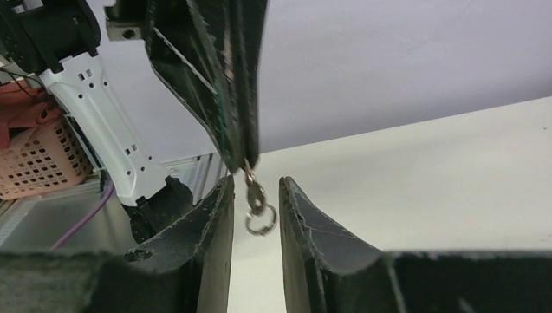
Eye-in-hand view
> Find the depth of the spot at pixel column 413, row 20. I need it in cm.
70
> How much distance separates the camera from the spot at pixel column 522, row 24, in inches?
28
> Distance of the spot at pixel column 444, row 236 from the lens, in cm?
52
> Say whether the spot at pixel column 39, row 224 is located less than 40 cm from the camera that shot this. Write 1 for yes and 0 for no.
0
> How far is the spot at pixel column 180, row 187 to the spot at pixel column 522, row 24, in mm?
681
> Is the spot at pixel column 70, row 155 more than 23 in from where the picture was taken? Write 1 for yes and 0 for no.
1
